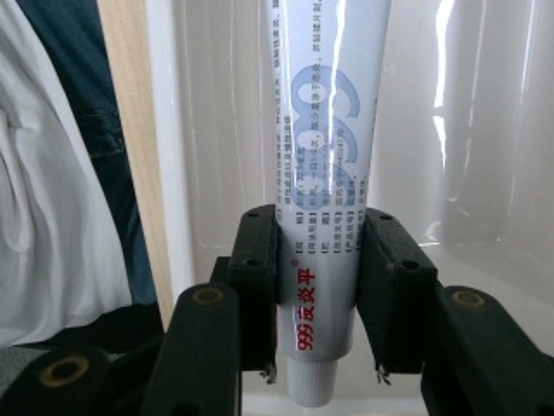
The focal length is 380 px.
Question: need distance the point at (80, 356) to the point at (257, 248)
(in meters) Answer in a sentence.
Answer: A string stretched from the point at (80, 356) to the point at (257, 248) would measure 0.038 meters.

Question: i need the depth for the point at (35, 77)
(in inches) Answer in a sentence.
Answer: The z-distance from the camera to the point at (35, 77) is 10.7 inches.

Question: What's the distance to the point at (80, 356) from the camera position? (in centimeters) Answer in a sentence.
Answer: The distance between the lens and the point at (80, 356) is 5.7 centimeters.

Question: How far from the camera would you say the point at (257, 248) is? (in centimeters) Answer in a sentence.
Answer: Along the camera's viewing axis, the point at (257, 248) is 8.1 centimeters out.

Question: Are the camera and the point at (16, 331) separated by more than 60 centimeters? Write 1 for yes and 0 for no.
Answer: 0

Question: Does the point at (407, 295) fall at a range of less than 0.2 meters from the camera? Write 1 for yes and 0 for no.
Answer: 1

